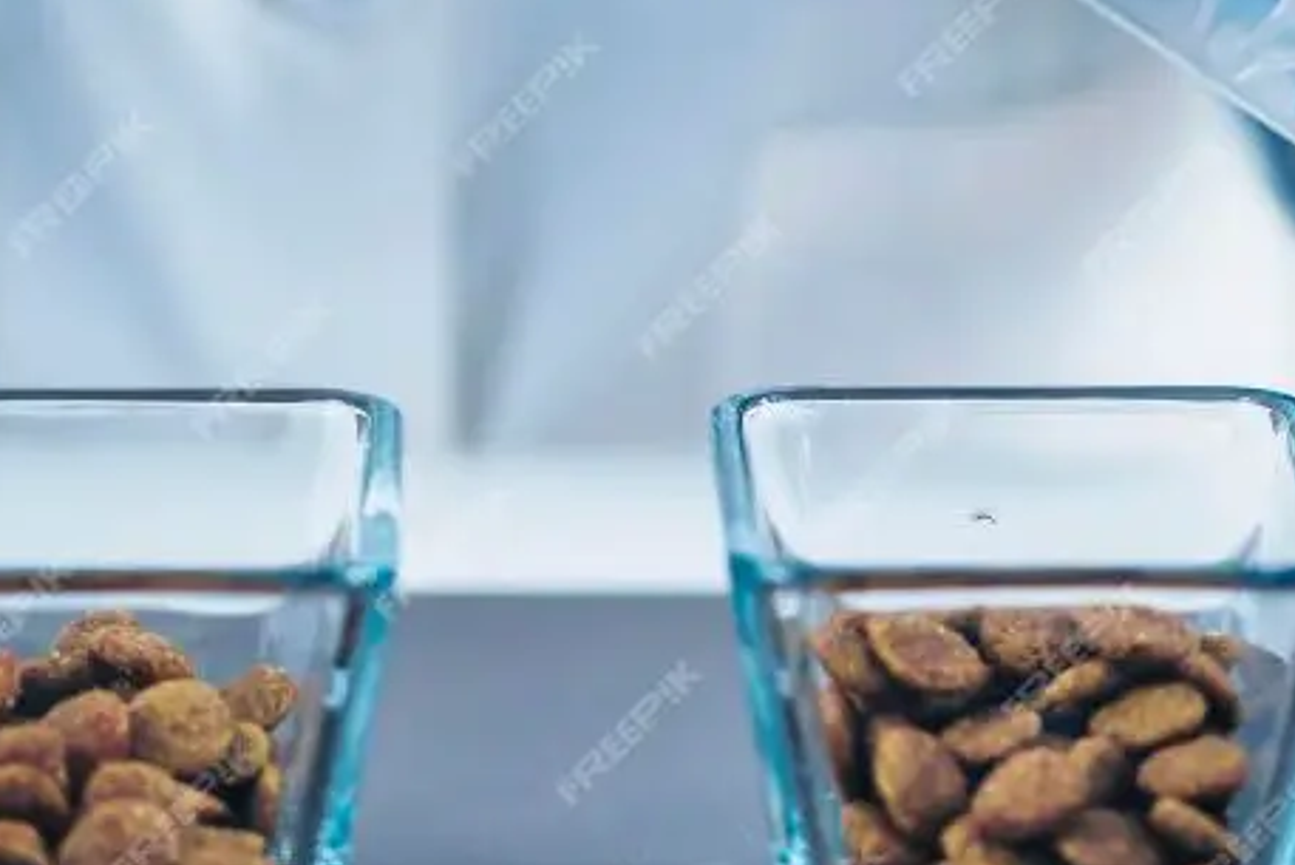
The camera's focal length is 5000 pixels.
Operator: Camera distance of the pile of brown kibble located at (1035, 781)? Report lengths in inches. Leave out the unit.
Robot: 22.5
